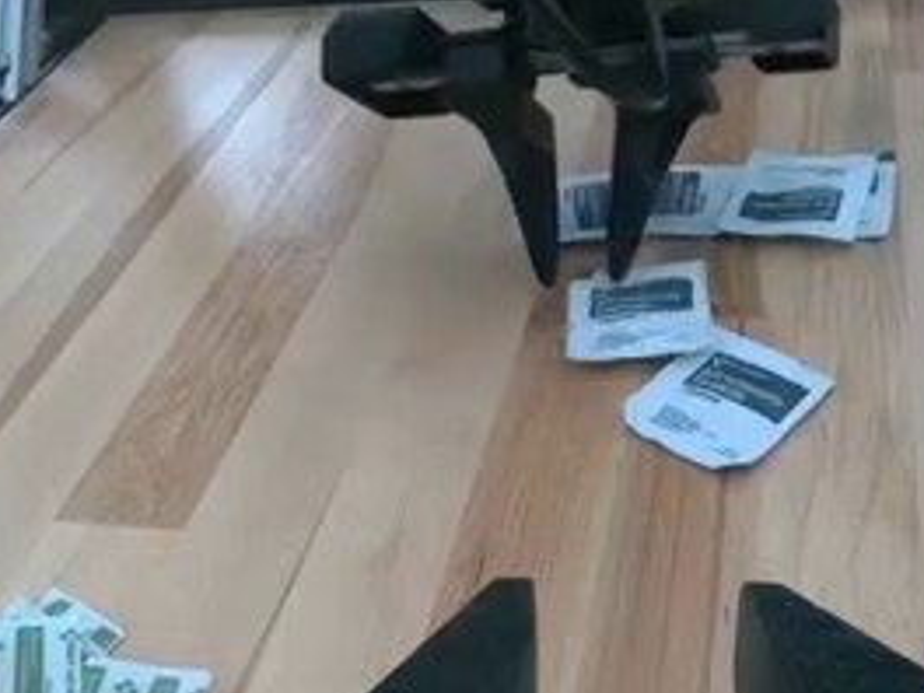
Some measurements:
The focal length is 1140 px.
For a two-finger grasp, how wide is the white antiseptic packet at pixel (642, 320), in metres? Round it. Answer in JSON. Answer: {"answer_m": 0.05}
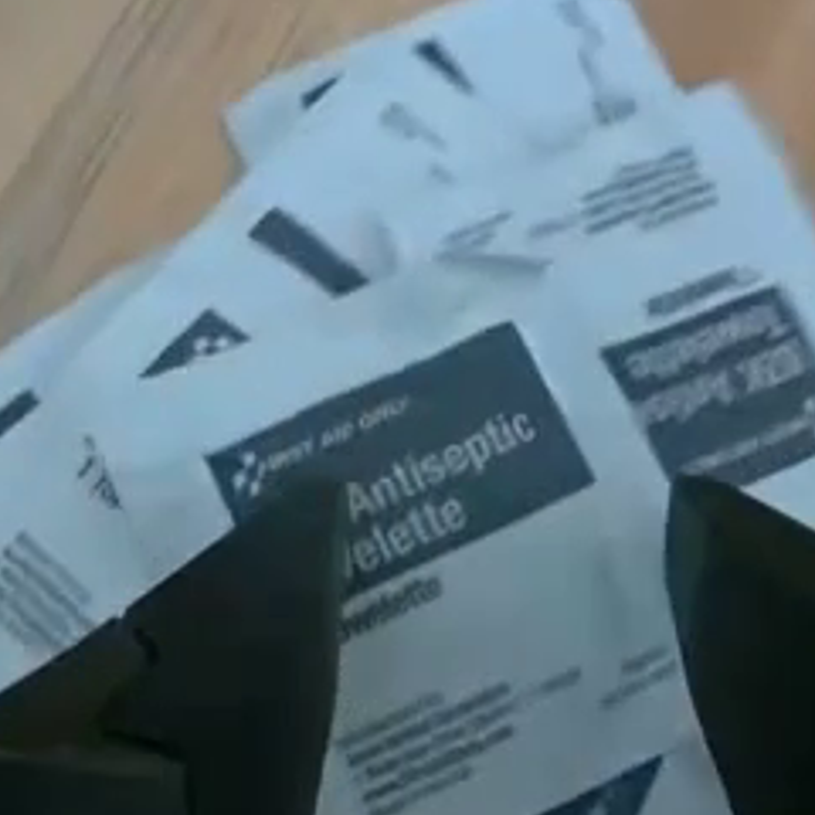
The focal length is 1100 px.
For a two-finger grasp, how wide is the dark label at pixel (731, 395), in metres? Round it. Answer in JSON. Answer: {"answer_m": 0.02}
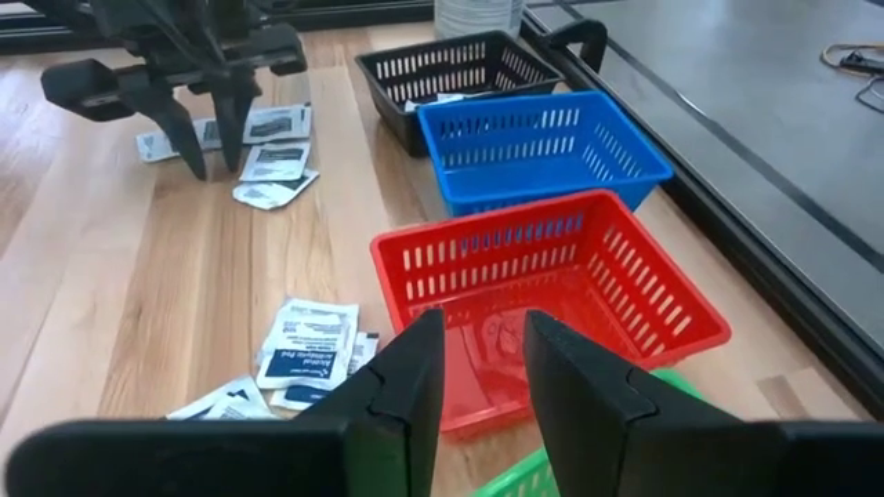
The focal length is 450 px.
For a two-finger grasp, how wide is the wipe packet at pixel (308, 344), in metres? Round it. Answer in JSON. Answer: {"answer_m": 0.05}
